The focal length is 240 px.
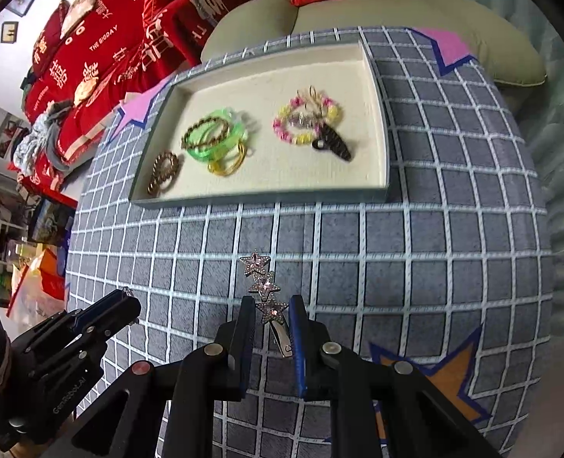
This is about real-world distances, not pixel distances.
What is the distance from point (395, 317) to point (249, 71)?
339mm

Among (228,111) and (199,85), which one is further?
(199,85)

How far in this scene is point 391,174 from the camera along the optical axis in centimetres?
19.4

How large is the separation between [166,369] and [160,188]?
0.865ft

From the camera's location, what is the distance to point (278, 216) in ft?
0.714

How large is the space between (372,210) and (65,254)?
0.743 m

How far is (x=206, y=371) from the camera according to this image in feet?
0.206

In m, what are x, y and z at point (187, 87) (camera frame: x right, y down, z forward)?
(-0.145, -0.227, 0.307)

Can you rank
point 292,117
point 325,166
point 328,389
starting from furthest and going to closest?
point 292,117 → point 325,166 → point 328,389

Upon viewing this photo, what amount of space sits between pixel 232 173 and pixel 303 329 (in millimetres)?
194

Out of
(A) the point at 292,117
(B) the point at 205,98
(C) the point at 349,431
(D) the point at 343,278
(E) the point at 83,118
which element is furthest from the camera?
(E) the point at 83,118

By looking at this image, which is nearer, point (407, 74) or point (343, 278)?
point (343, 278)

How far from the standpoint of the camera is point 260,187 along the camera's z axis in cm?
22.9

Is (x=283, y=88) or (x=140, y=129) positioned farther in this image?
(x=140, y=129)

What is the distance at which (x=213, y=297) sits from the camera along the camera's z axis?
0.712 ft

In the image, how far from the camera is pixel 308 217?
0.683 ft

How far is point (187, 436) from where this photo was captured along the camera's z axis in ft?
0.120

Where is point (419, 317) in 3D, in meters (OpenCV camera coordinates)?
(0.110, 0.067, 0.157)

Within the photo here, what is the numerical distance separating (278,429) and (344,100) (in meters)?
0.337

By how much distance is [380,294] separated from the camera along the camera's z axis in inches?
6.78

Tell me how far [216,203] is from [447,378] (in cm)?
27.1

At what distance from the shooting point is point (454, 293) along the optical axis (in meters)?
0.152

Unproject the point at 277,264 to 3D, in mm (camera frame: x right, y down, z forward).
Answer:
(-4, 31, 205)
